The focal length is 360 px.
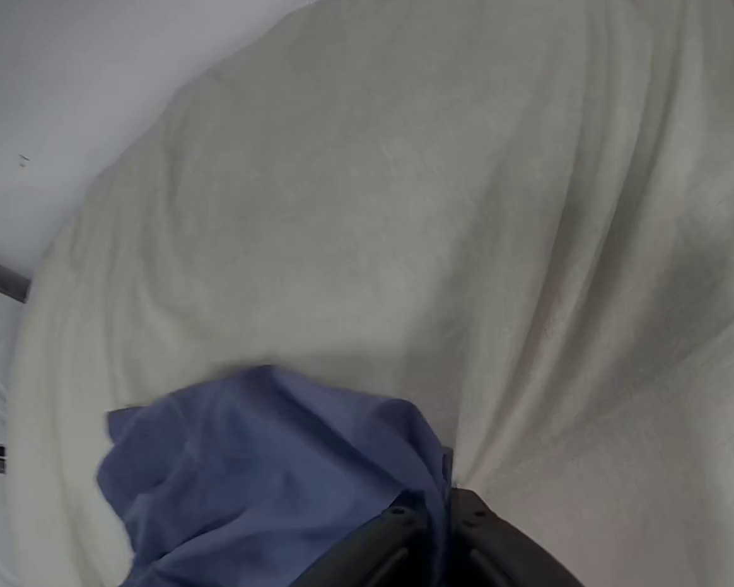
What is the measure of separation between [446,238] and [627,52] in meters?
0.178

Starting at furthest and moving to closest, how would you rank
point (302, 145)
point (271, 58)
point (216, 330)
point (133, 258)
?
point (271, 58) > point (133, 258) > point (302, 145) > point (216, 330)

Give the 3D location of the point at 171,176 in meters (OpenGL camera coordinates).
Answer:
(-0.246, 0.147, -0.398)

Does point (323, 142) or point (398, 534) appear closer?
point (398, 534)

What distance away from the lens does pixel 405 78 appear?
0.787 feet

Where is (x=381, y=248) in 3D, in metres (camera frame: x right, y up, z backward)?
(0.007, 0.023, -0.181)

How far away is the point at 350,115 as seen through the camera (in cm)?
24.9

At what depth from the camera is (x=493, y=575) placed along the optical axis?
55mm

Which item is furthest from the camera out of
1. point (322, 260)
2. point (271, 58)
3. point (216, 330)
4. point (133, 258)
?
point (271, 58)

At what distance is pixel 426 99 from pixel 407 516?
233 millimetres

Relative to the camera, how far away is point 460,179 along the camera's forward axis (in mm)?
174

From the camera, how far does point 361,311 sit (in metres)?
0.172

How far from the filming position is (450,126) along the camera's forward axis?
19.4 cm

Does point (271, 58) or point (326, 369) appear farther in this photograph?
point (271, 58)

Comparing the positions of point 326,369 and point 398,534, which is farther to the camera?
point 326,369

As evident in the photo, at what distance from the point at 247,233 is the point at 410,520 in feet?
0.715

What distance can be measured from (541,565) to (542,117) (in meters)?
0.199

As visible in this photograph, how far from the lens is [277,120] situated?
30.6cm

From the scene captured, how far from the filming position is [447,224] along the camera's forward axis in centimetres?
16.7

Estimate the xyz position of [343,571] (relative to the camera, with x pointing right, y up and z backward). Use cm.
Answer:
(-0.8, -5.7, -6.0)

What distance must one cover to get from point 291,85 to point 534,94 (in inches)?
10.08

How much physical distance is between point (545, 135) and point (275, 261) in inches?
6.66

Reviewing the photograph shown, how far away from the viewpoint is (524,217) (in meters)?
0.147
